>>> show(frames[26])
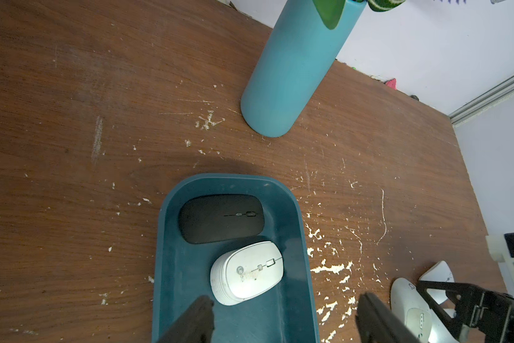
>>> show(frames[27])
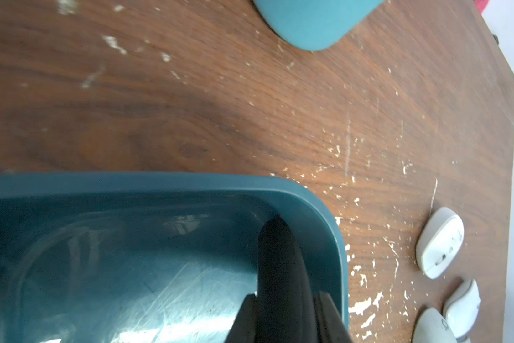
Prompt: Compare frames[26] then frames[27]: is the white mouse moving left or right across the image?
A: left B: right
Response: B

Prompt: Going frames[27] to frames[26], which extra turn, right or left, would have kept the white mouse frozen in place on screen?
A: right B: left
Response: B

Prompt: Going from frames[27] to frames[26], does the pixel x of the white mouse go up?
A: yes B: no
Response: B

